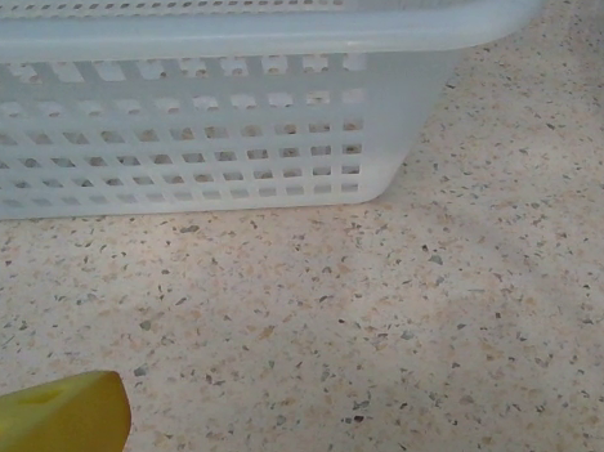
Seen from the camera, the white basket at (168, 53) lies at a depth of 111 millimeters.
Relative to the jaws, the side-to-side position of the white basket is 46 millimeters left.
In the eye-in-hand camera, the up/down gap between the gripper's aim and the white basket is 54 millimeters up.
